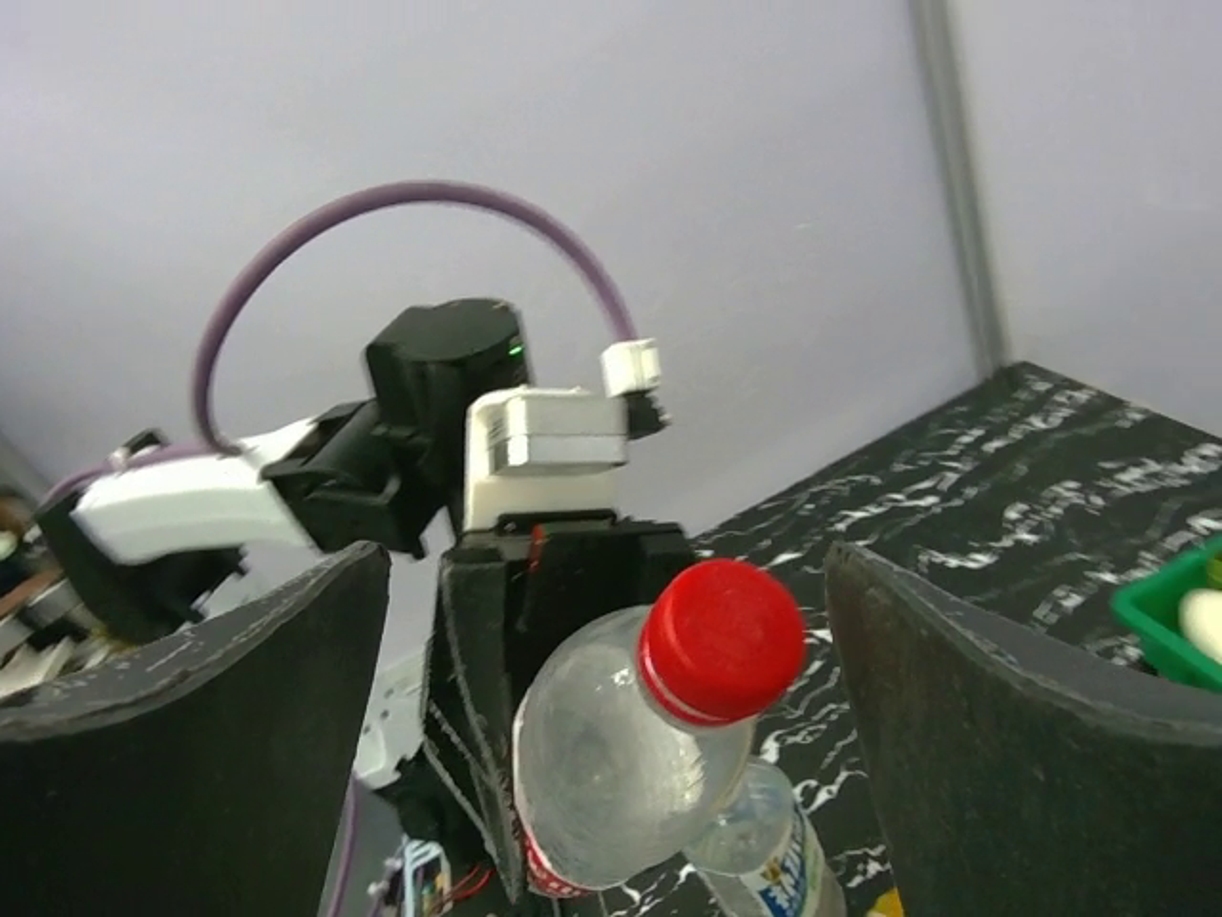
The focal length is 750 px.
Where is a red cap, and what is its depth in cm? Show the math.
Pixel: (722, 635)
Opposite edges: (660, 704), (780, 584)
Span in the image = √((780 − 660)² + (704 − 584)²) = 170 px
Actual span ≈ 3.6 cm
Depth = focal length × actual span ÷ span in the image = 750 × 3.6 ÷ 170 = 15.9 cm
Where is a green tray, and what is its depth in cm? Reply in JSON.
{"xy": [1148, 602], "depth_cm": 54.7}
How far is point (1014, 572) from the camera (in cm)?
68.3
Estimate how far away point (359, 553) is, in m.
0.135
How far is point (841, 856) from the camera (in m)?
0.542
